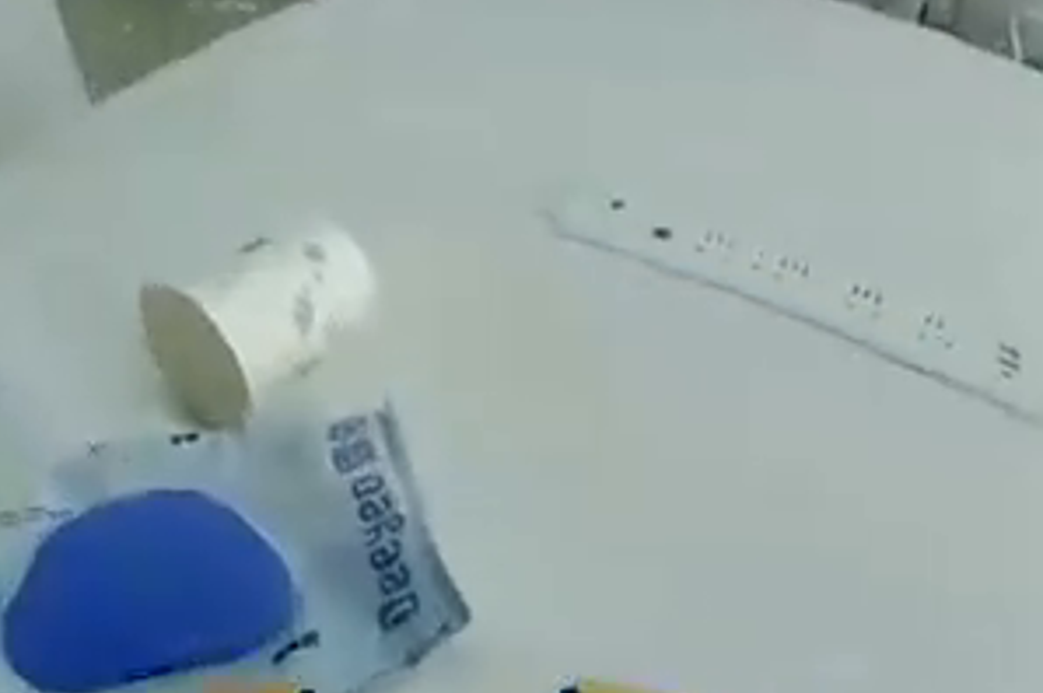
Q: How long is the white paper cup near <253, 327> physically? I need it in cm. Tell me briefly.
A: 9.4 cm, roughly.
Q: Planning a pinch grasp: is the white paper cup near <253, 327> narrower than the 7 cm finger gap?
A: Yes.
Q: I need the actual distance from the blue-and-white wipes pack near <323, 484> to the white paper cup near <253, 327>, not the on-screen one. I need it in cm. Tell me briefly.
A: Around 6.2 cm, point to point.
